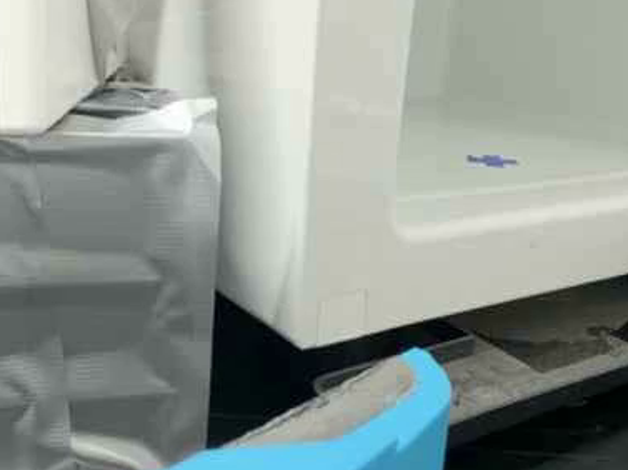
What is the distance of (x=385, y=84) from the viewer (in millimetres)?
214

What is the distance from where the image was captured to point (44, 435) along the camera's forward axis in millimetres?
208

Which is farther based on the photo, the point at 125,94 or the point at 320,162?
the point at 125,94

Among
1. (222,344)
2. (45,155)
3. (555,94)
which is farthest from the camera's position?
(555,94)

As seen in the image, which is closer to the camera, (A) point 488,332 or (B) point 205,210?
(B) point 205,210

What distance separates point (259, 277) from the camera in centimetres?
23.5

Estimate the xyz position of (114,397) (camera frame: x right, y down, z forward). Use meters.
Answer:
(-0.058, 0.047, 0.209)

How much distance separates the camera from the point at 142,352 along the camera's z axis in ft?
0.678

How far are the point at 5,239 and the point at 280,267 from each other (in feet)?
0.257

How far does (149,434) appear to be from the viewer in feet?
0.706

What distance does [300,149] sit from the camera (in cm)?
21.0

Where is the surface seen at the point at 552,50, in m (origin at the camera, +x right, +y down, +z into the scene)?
(0.153, -0.118, 0.474)

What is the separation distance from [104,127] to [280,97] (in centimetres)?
5.2

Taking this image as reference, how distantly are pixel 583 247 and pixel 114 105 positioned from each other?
0.616 feet

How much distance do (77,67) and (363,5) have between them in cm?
8.2

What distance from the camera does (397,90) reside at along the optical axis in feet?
0.715

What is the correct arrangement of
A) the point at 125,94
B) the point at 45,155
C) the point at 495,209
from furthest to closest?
the point at 495,209 → the point at 125,94 → the point at 45,155

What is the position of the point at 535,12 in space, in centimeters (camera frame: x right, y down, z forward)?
(14.4, -14.5, 48.3)

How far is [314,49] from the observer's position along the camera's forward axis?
20.0cm

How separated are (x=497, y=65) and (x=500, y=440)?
32.6cm

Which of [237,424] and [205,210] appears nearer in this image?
[205,210]

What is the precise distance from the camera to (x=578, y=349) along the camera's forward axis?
0.270 meters

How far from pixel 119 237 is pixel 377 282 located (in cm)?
8.4
